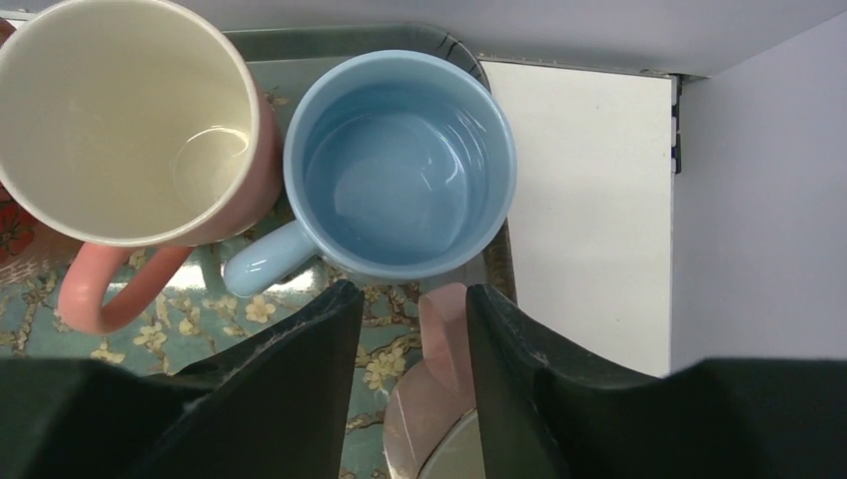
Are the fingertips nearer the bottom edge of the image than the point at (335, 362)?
no
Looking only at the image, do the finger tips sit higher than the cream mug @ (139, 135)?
no
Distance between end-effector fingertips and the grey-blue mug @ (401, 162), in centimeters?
approximately 11.7 centimeters
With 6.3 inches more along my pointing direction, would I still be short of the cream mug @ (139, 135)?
no
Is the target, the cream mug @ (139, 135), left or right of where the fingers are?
left
